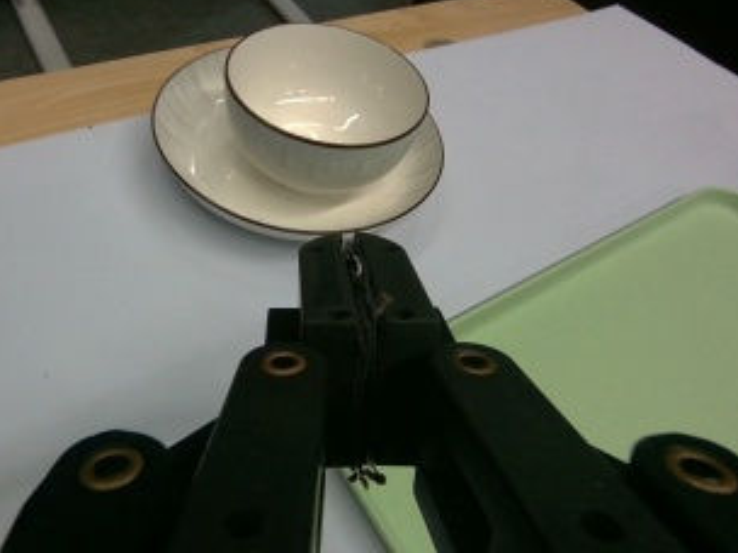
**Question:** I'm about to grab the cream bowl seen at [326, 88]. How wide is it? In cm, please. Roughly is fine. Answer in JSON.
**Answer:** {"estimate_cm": 11}

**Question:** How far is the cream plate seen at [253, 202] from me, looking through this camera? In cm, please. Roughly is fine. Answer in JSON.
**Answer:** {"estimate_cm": 31}

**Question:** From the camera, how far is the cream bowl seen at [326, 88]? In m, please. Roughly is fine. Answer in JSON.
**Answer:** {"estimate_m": 0.33}

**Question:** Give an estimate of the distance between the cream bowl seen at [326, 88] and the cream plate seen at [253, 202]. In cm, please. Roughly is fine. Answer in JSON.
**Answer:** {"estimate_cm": 9}

